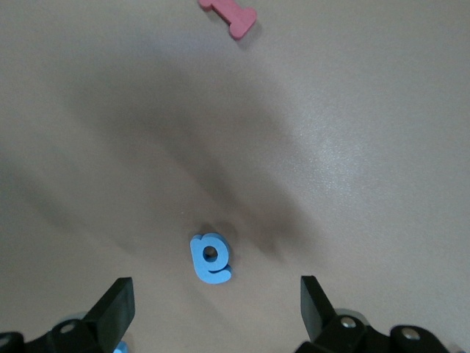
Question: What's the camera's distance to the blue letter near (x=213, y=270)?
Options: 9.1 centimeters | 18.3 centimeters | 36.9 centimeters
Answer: 18.3 centimeters

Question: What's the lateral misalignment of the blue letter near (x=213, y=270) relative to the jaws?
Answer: 0.4 centimeters to the left

